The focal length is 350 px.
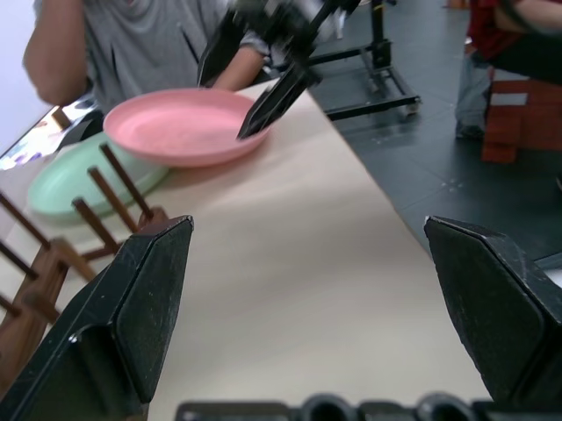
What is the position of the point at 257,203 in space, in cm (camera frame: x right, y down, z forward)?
(-2.1, -0.7, 32.7)

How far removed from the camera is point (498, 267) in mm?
71

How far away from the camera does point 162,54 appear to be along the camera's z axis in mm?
806

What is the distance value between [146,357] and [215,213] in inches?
10.48

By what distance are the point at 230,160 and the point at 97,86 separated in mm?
618

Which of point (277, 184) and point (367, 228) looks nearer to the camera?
point (367, 228)

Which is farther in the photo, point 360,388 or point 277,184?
point 277,184

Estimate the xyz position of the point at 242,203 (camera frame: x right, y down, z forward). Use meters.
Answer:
(-0.035, -0.007, 0.333)

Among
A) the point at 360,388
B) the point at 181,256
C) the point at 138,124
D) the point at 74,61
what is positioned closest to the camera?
the point at 181,256

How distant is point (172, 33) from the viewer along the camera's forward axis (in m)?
0.791

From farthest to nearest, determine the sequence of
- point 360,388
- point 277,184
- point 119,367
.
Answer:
point 277,184, point 360,388, point 119,367

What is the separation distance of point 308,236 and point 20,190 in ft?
1.386

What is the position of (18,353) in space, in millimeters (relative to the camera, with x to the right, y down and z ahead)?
(-173, 94, 226)

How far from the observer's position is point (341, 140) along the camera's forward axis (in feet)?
1.232

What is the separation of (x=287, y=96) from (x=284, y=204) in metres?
0.095

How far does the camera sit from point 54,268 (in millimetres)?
270

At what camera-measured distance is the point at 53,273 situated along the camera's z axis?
0.879 ft

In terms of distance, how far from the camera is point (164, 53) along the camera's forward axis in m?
0.805

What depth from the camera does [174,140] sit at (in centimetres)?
44.0

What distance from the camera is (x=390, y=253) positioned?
0.247 metres

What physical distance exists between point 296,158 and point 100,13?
673 millimetres

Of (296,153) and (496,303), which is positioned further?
(296,153)

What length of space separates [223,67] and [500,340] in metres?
0.309
